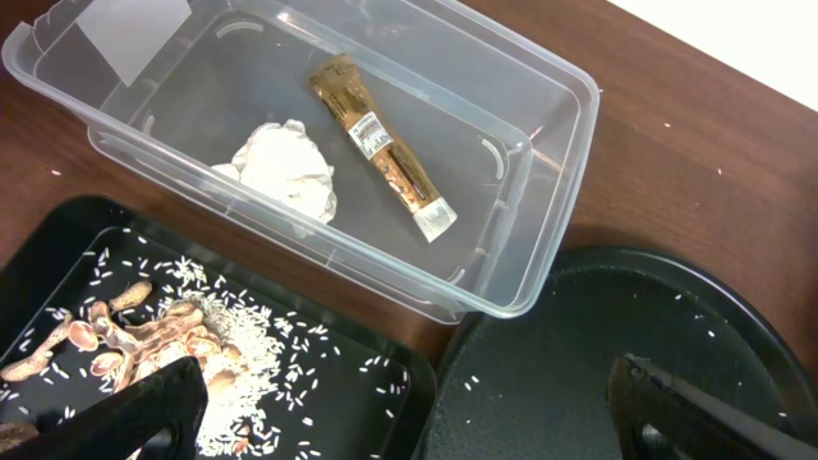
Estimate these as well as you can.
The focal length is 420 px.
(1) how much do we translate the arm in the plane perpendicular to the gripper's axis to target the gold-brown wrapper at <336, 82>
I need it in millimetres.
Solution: 59 left, 32 up
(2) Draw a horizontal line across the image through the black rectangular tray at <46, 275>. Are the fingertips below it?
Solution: yes
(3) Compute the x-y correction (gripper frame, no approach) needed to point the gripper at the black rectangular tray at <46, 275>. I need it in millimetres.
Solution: 240 left, 74 down
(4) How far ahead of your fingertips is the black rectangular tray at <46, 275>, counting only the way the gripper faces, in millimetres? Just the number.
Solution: 160
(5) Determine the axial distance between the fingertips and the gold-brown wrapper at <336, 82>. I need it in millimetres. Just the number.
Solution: 285
